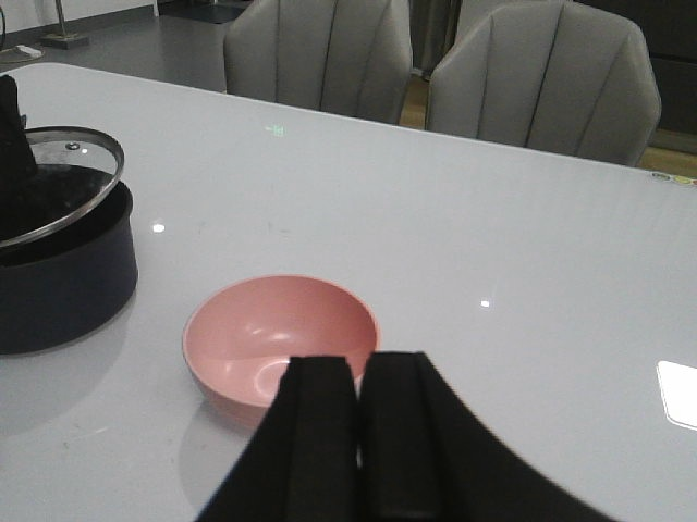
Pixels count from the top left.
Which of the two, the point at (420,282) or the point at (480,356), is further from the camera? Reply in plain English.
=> The point at (420,282) is the farther one.
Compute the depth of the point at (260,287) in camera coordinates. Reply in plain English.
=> That's 16.9 in.
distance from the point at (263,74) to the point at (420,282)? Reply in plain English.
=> My estimate is 40.4 in.
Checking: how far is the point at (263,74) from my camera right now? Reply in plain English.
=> Maybe 55.0 in.
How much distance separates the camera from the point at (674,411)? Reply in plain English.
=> Its depth is about 16.6 in.
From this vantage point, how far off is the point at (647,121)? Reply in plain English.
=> The point at (647,121) sits about 43.3 in away.
